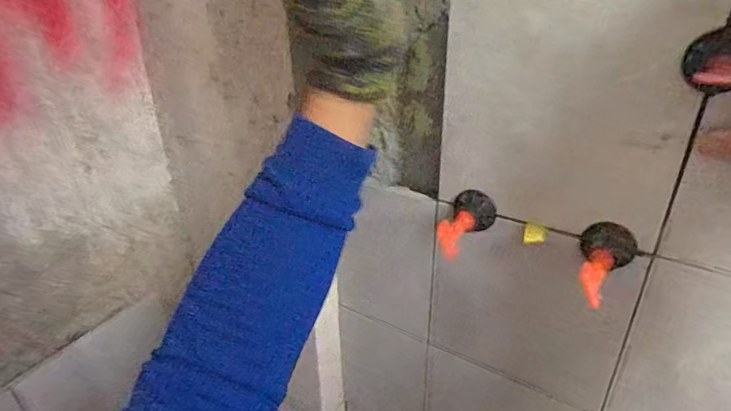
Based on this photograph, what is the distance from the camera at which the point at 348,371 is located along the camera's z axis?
52.2 cm

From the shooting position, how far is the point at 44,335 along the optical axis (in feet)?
1.405

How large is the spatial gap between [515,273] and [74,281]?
401 mm

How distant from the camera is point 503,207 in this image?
1.112 ft

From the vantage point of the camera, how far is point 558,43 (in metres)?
0.282

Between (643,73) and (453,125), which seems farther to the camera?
(453,125)

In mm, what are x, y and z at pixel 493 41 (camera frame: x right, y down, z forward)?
(81, -104, 301)

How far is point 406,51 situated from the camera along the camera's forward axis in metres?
0.358

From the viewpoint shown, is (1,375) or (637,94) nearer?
(637,94)

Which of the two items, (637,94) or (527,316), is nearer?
(637,94)

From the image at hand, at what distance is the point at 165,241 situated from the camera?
50.8cm

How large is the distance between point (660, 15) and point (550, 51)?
57 millimetres

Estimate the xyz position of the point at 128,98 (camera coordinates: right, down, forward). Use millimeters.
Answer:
(-226, -101, 453)

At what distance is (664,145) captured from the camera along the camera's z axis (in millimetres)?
268

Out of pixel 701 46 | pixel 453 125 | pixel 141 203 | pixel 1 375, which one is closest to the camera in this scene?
pixel 701 46

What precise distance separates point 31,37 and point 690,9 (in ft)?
1.496

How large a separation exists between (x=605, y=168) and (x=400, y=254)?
0.621 feet

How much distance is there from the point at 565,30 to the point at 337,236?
0.197 m

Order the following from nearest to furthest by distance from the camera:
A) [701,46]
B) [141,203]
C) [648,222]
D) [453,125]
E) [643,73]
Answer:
[701,46], [643,73], [648,222], [453,125], [141,203]

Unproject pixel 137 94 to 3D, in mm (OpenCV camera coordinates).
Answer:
(-221, -108, 461)

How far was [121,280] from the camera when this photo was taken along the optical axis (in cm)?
48.3

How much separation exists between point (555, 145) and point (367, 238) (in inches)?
7.46

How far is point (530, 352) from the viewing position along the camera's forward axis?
373 mm
